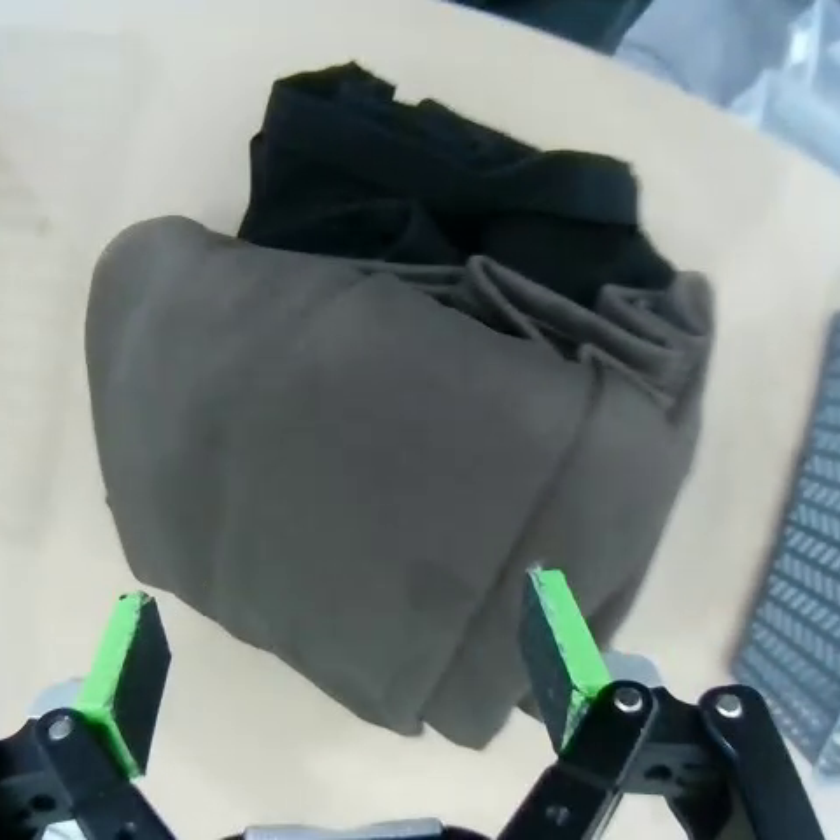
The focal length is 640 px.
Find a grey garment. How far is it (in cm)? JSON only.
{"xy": [345, 447], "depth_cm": 19.1}
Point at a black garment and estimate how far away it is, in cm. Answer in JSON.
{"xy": [364, 175], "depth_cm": 25.2}
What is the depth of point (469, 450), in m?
0.180
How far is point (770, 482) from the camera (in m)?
0.371
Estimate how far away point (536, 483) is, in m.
0.178
